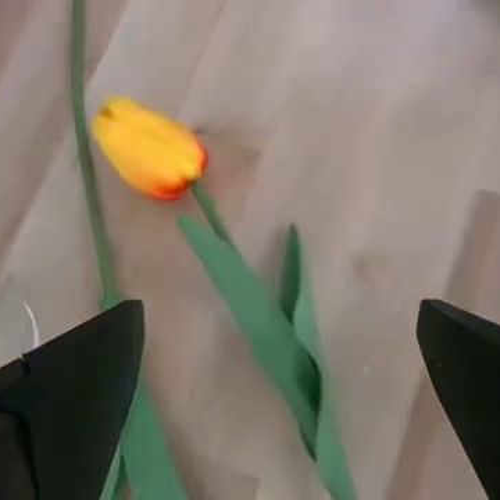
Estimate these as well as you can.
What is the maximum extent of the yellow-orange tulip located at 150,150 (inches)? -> 2 in
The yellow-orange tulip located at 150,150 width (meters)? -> 0.03 m
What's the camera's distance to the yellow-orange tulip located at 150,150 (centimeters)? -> 17 cm
